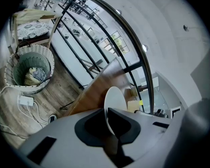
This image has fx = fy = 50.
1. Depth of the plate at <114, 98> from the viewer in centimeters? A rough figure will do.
15
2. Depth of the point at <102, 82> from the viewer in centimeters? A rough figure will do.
16
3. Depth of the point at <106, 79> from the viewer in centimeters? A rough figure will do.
18
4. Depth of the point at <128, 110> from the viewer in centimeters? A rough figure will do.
17
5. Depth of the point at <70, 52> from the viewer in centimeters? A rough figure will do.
64
